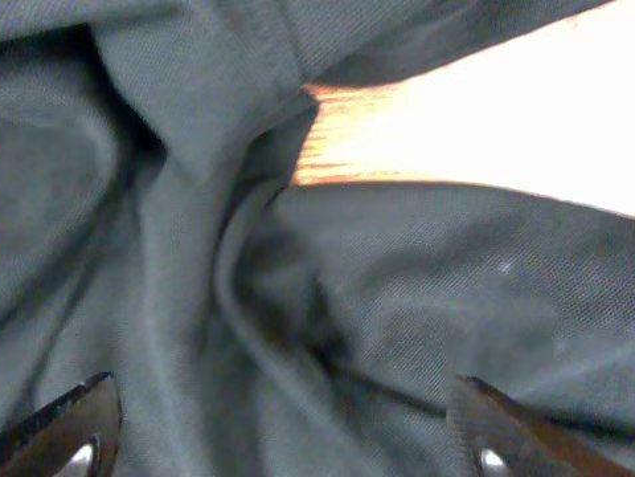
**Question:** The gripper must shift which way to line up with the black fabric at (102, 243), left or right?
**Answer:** Confirmed: left.

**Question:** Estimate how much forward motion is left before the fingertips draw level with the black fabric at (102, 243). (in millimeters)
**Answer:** Approximately 58 mm.

